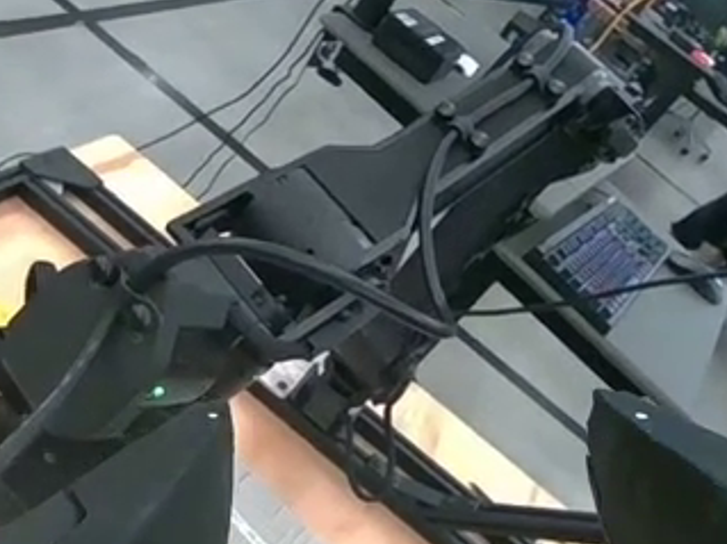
<question>What's the z-distance of the surface at (x=324, y=114) from the camera (meters)?</question>
<answer>3.25 metres</answer>
<question>distance camera the surface at (x=477, y=328)
In meters, please.</question>
<answer>2.73 metres</answer>
<question>camera to the surface at (x=493, y=394) distance pls
In meters, please.</question>
<answer>2.49 metres</answer>
<question>Next, the distance between the surface at (x=477, y=328) and the surface at (x=324, y=114). In meters, please.</question>
<answer>1.19 metres</answer>
<question>Tell me how far into the scene the surface at (x=452, y=89) sits, measured from the camera. In meters, please.</question>
<answer>1.11 metres</answer>
